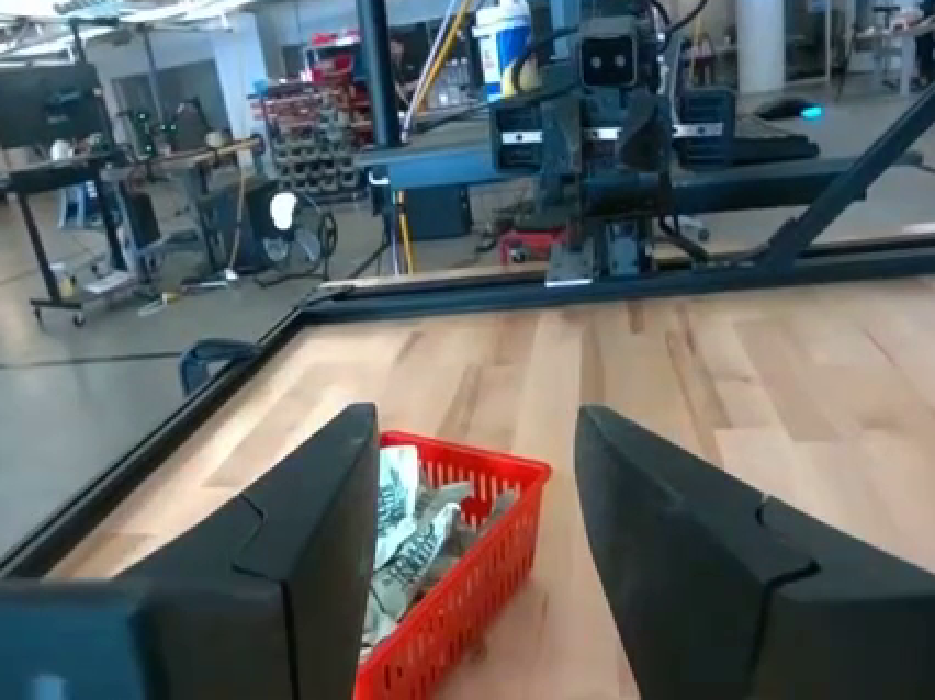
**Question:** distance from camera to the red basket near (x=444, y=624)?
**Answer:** It's about 26.2cm away.

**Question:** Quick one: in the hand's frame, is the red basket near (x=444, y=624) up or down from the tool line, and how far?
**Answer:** Move the gripper 14.3cm down.

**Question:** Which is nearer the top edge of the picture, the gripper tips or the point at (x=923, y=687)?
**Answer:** The gripper tips are nearer the top of the picture than the point at (x=923, y=687).

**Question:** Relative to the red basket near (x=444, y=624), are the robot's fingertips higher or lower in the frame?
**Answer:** In the frame, the robot's fingertips appear higher than the red basket near (x=444, y=624).

